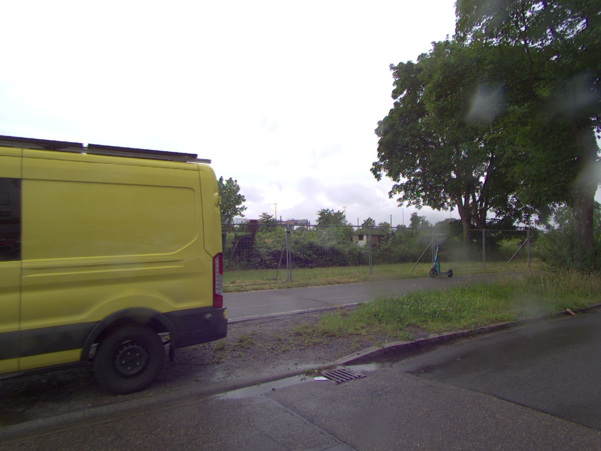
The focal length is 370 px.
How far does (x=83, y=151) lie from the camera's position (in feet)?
12.0

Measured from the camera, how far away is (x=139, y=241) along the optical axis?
3843mm

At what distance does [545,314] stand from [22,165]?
30.5ft

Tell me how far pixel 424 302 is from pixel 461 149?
61.3 ft

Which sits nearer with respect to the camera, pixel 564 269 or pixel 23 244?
pixel 23 244

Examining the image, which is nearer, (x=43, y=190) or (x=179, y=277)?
(x=43, y=190)

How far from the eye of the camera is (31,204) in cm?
334

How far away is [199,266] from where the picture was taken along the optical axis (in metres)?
4.22

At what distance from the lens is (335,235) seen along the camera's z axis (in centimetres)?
2524

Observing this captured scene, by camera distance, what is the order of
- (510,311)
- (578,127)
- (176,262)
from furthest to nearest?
(578,127) > (510,311) > (176,262)

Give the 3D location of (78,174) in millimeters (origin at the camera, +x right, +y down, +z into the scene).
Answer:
(-2186, -479, 3560)

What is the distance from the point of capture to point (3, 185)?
330 cm

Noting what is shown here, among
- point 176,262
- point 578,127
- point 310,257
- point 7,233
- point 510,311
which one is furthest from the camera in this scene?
point 310,257

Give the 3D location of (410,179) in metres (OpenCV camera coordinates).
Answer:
(9.90, -4.01, 34.37)

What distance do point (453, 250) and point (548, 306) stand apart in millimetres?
21392

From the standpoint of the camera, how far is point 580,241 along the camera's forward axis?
1180 centimetres

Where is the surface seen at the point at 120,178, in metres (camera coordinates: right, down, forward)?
(-1.87, -0.47, 3.77)

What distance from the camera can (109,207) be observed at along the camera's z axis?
3.69 meters

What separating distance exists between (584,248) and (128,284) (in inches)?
507

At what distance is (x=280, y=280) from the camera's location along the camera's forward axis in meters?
11.2

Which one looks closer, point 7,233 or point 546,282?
point 7,233

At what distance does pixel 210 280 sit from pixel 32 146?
2.19 metres

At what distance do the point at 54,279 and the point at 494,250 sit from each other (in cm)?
3400
